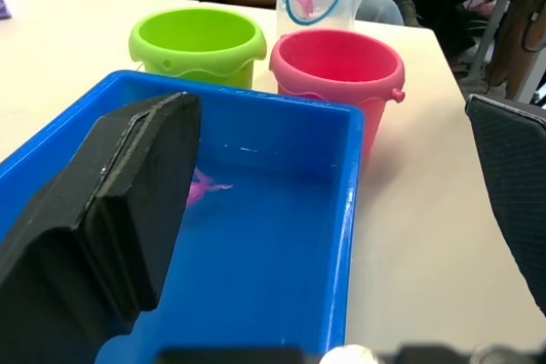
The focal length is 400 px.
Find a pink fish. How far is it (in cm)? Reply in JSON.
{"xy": [204, 185], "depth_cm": 30.6}
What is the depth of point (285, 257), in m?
0.254
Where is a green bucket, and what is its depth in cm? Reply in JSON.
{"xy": [229, 50], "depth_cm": 32.2}
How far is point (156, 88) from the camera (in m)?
0.303
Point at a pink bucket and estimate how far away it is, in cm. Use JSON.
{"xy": [344, 67], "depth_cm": 37.8}
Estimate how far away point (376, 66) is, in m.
0.361
